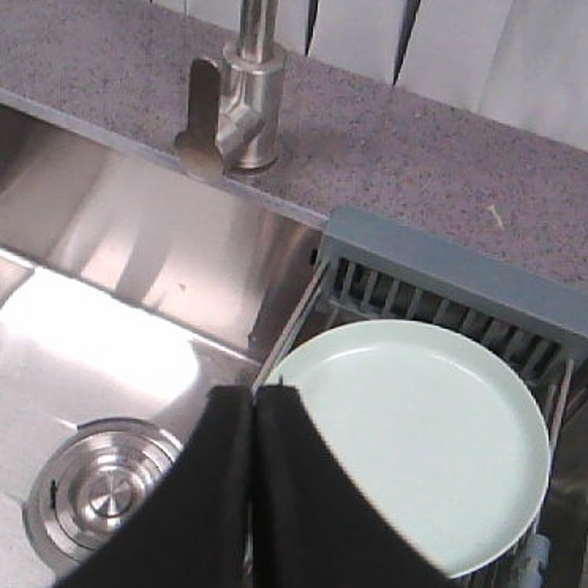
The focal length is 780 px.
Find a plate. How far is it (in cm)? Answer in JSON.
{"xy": [435, 429], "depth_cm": 50.2}
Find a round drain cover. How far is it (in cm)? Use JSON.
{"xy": [97, 478], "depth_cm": 62.9}
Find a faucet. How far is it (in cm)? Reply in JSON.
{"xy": [234, 94], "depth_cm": 53.6}
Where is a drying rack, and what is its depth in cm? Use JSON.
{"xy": [381, 271], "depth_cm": 54.3}
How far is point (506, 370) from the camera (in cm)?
50.9
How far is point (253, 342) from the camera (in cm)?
68.0
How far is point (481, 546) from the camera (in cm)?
43.7
